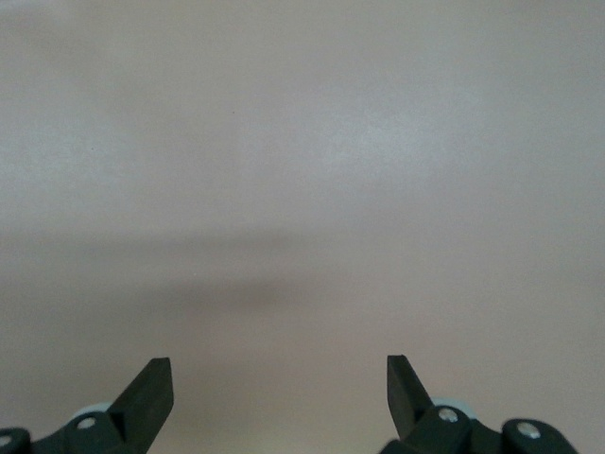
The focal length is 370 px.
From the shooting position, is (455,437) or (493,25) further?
(493,25)

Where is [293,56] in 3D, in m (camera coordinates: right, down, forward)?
(-0.018, -0.269, 0.570)

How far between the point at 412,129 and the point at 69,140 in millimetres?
562

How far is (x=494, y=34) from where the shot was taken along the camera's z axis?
55.4cm

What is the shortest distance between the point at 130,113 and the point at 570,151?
707 millimetres

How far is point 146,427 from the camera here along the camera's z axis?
0.416 feet

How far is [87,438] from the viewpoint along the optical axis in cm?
9.8

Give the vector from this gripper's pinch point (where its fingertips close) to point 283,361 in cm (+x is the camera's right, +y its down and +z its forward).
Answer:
(-2.7, 17.4, 47.7)

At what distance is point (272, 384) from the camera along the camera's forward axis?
2.122 ft

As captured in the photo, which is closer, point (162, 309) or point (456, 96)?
point (456, 96)

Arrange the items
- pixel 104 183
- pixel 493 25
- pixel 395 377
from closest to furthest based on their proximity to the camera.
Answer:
pixel 395 377 < pixel 493 25 < pixel 104 183

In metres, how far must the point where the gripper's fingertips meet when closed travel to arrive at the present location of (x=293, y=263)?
0.453

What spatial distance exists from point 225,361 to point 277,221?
0.267 m

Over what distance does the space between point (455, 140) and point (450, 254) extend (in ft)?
0.607

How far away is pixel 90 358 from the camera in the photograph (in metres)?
0.649

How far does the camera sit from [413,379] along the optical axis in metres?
0.126

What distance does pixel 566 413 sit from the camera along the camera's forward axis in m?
0.632

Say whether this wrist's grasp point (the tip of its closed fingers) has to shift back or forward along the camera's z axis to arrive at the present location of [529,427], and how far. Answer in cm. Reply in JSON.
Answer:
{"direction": "back", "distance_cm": 6.7}

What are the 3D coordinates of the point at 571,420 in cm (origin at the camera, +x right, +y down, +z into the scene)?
(46.5, 33.5, 63.3)

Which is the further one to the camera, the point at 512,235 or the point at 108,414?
the point at 512,235

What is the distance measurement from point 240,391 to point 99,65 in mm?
597

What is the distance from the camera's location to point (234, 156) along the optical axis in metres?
0.596

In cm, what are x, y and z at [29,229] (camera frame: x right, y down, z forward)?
(-47.4, 0.1, 62.4)

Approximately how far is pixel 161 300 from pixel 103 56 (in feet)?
1.349

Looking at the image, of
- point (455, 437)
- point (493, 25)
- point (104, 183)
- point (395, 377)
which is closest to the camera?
point (455, 437)

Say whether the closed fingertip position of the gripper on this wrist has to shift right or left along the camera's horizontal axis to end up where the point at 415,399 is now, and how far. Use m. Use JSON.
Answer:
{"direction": "right", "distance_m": 0.046}

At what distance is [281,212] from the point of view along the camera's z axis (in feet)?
1.990
